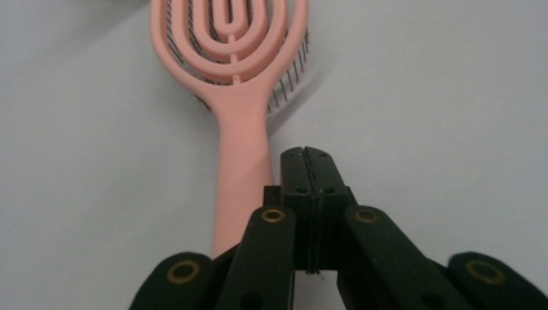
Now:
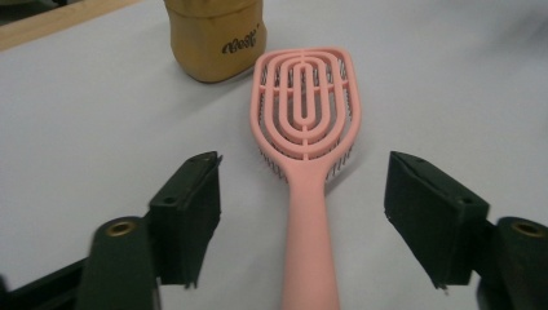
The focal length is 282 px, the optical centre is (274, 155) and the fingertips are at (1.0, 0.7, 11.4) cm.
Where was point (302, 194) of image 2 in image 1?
[233, 134]
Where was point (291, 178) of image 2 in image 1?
[218, 113]
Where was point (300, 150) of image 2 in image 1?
[227, 71]
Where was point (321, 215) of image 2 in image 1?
[261, 159]
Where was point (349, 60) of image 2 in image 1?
out of view
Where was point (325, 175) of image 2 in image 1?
[265, 101]
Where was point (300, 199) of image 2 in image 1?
[230, 140]
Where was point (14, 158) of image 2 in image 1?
out of view
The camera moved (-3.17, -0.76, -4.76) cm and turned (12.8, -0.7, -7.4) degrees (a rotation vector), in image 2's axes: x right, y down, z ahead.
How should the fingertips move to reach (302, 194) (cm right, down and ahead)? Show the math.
Match in image 1: (233, 134)
Lens distortion: small
With the camera's turn undone = (233, 134) rotated by (-12.8, 0.7, 7.4) degrees = (235, 192)
Parallax in x = 235 - 302 = -67 px
Pixels from centre = 235 - 274 = -39 px
Depth = (focal length * move right - pixels from centre * move ahead) / parallax = (282 * (-3.17) - (-39) * (-4.76)) / (-67) = (-893.94 - 185.64) / (-67) = -1079.58 / (-67) = 16.1 cm
Right of the camera = (x - centre x) * depth / focal length = (302 - 274) * 16.1 / 282 = 1.6 cm
Down from the camera = (y - centre y) * depth / focal length = (194 - 155) * 16.1 / 282 = 2.2 cm
Offset = (right, down, depth) - fingertips = (1.6, 2.2, 16.1) - (1.0, 0.7, 11.4) = (0.6, 1.5, 4.7) cm
Between the fingers? no
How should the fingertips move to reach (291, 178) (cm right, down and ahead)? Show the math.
Match in image 1: (218, 113)
Lens distortion: small
With the camera's turn undone = (218, 113) rotated by (-12.8, 0.7, 7.4) degrees = (224, 170)
Parallax in x = 224 - 291 = -67 px
Pixels from centre = 224 - 274 = -50 px
Depth = (focal length * move right - pixels from centre * move ahead) / parallax = (282 * (-3.17) - (-50) * (-4.76)) / (-67) = (-893.94 - 238) / (-67) = -1131.94 / (-67) = 16.9 cm
Right of the camera = (x - centre x) * depth / focal length = (291 - 274) * 16.9 / 282 = 1.0 cm
Down from the camera = (y - centre y) * depth / focal length = (178 - 155) * 16.9 / 282 = 1.4 cm
Offset = (right, down, depth) - fingertips = (1.0, 1.4, 16.9) - (1.0, 0.7, 11.4) = (0.0, 0.7, 5.5) cm
Between the fingers? no
